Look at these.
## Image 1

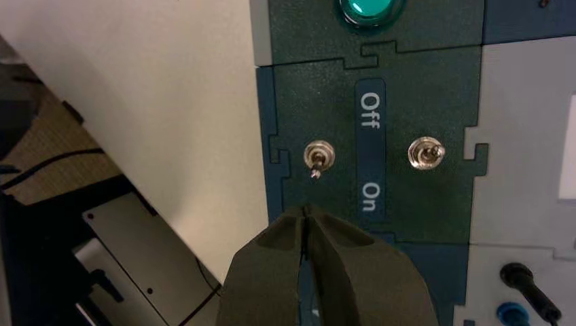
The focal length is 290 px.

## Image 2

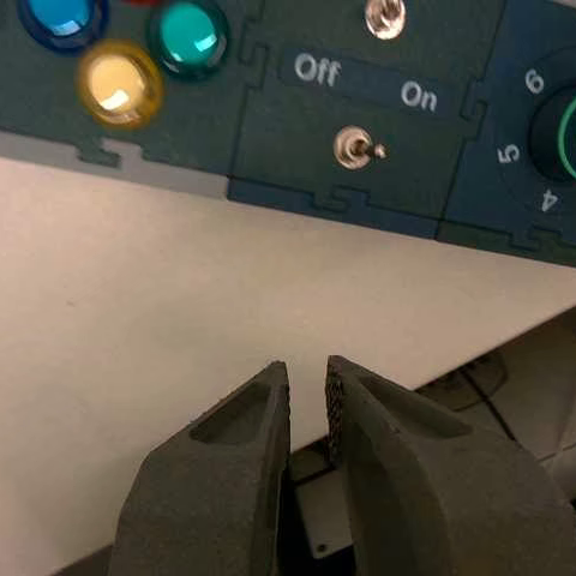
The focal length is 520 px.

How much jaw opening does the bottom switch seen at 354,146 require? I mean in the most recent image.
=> Somewhere near 2 cm.
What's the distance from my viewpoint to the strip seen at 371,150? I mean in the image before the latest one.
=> It's roughly 16 cm from the lens.
